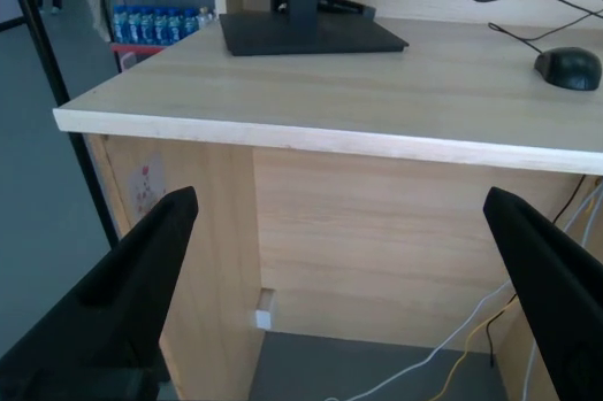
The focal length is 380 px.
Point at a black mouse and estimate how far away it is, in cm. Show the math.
Position in the image: (567, 67)
Opposite edges: (567, 47), (567, 89)
Size in the image = 89 - 47 = 42 px
Real size ≈ 4.4 cm
Distance from the camera = focal length * real size / size in the image = 380 * 4.4 / 42 = 39.8 cm
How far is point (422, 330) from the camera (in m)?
1.110
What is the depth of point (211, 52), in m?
0.431
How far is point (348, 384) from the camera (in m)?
1.054
